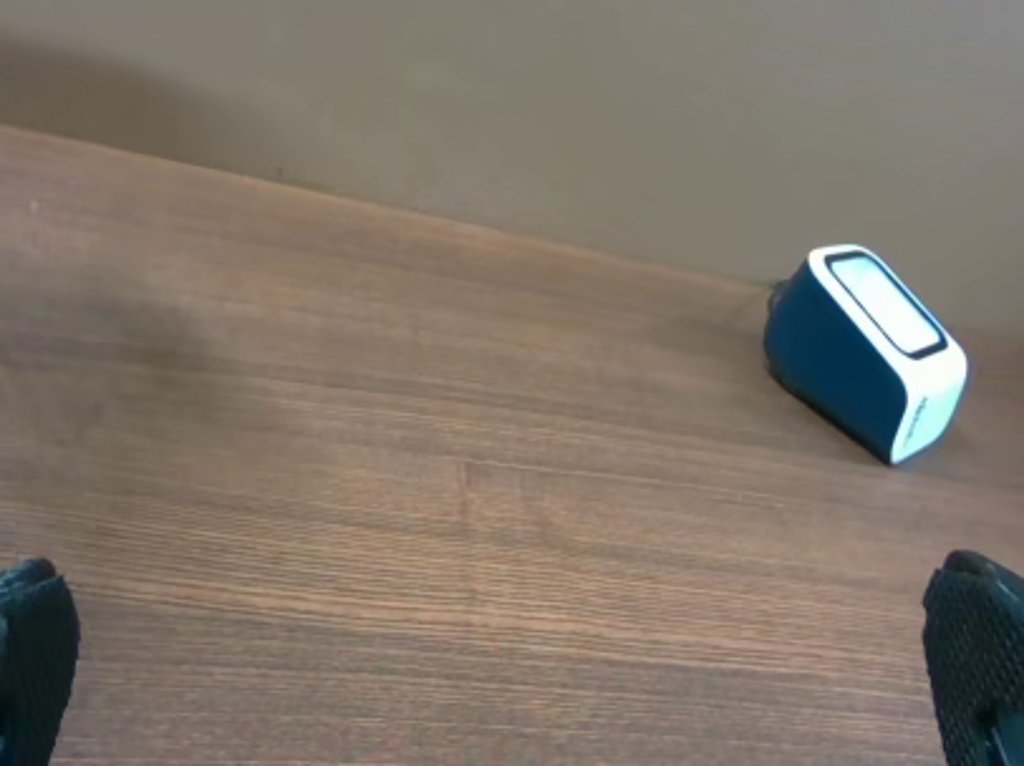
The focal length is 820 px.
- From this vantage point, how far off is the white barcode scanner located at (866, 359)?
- about 48.3cm
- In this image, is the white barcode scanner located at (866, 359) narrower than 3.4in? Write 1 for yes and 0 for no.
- 0
